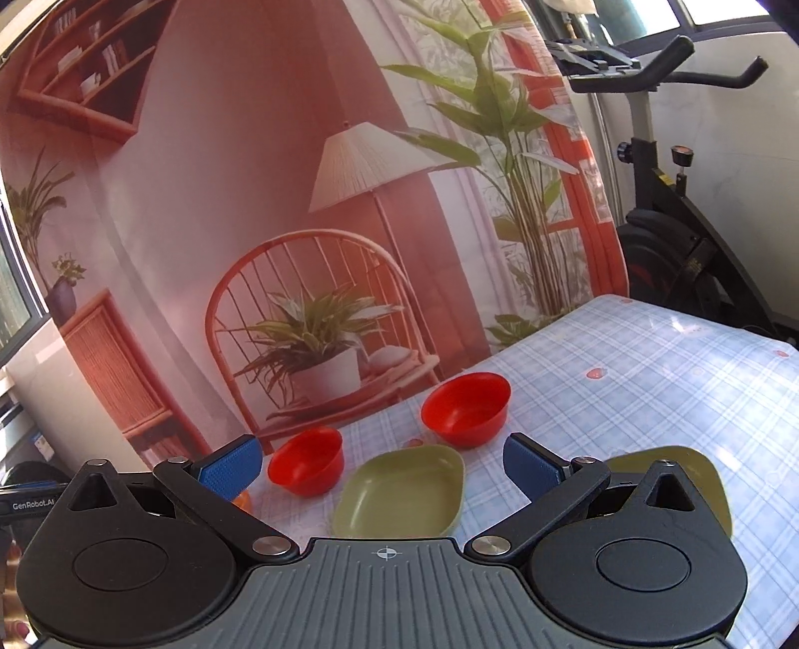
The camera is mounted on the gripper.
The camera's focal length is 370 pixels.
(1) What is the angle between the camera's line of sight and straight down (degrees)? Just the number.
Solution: 70
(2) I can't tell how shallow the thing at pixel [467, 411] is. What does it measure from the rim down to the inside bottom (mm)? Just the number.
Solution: 43
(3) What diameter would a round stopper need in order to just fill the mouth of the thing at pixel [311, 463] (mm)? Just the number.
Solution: 104
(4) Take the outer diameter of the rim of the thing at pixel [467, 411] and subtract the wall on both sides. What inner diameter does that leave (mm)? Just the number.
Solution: 106
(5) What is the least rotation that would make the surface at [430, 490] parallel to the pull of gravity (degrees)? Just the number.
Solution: 87
